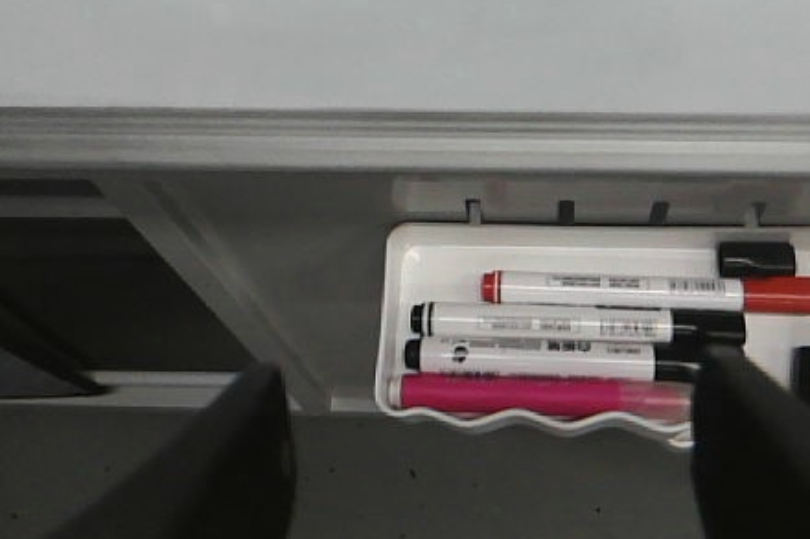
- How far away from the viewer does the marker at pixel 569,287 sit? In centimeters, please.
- around 39.1 cm
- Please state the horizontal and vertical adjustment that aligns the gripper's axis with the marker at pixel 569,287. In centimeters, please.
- 3.6 cm to the right, then 11.2 cm down
